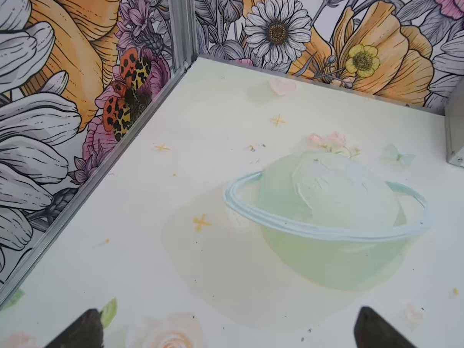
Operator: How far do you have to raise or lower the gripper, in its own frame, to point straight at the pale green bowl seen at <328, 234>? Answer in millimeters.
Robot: down by 111
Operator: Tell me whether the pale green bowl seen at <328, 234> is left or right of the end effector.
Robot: right
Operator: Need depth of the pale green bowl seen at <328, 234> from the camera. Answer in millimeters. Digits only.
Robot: 317
